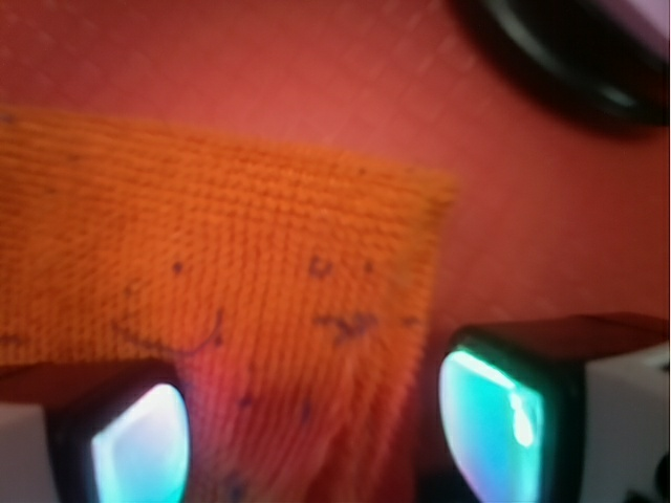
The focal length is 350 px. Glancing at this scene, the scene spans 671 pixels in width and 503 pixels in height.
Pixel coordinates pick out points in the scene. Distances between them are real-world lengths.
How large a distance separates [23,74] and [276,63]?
0.201 feet

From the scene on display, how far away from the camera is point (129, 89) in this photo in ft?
0.25

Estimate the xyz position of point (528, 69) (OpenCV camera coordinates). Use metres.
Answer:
(0.055, -0.049, 0.086)

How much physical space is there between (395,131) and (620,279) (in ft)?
0.23

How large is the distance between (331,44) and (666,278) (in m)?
0.11

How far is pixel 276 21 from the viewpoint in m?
0.08

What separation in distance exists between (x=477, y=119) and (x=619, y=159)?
0.04m

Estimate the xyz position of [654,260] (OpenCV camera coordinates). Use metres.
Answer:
(0.093, 0.001, 0.087)

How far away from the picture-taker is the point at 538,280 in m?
0.08

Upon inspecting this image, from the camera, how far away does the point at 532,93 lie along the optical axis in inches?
3.38

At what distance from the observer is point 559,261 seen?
3.31 inches

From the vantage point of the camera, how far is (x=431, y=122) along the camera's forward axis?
0.269ft

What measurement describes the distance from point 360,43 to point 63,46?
72 mm

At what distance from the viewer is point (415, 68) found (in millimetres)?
82

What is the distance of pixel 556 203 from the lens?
3.34 inches

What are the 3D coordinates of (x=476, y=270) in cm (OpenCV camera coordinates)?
(3.8, 0.3, 8.2)

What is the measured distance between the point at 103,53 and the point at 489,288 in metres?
0.11

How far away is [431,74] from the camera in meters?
0.08
